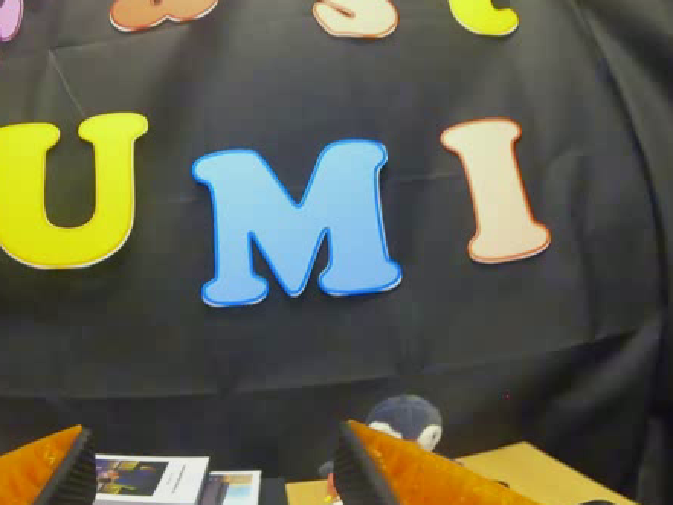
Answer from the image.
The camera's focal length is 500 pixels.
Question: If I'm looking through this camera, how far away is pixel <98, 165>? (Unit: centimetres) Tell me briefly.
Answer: Looks like 84.1 centimetres.

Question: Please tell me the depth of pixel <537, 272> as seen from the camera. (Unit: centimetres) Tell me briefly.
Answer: Approximately 92.2 centimetres.

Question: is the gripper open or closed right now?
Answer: open

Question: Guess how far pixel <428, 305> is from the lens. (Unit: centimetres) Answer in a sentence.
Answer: Pixel <428, 305> sits about 89.7 centimetres away.

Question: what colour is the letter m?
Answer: blue

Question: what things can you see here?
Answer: colourful letters, dark cloth, a plush toy, books or boxes, gripper fingers

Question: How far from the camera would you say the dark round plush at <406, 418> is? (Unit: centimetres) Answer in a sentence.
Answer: That's 59.4 centimetres.

